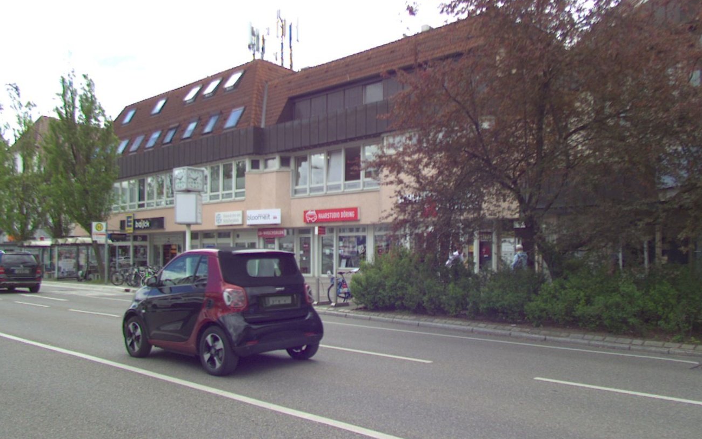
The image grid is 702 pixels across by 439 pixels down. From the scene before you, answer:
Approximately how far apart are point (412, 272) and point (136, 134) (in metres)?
32.9

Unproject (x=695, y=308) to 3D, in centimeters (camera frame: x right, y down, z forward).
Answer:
(585, 148, 926)

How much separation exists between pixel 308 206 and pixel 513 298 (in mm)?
18743

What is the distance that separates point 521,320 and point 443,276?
378cm

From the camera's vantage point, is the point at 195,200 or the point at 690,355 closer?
the point at 690,355

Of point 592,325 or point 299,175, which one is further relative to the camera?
point 299,175

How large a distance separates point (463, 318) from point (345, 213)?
1520cm

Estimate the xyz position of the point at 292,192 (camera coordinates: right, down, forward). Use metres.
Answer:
(-3.26, -1.45, 29.87)

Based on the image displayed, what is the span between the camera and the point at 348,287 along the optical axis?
620cm

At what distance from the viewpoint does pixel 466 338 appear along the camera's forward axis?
32.8 ft

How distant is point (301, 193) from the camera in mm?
29687

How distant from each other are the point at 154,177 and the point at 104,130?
17.6 feet

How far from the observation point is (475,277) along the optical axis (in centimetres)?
1342

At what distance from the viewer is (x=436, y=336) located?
10.4 m

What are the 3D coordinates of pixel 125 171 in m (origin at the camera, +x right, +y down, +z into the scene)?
(-16.38, -3.41, 39.01)

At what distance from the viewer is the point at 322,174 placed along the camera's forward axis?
31.7 metres

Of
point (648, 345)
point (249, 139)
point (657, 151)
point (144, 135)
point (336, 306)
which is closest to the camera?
point (336, 306)

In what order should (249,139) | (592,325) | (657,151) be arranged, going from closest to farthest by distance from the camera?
(657,151) < (592,325) < (249,139)

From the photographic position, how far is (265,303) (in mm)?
5748

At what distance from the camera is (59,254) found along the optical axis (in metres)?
35.2

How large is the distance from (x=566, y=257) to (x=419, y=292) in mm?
3497

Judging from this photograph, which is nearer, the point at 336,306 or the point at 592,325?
the point at 336,306

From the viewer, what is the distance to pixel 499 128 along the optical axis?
41.0 ft
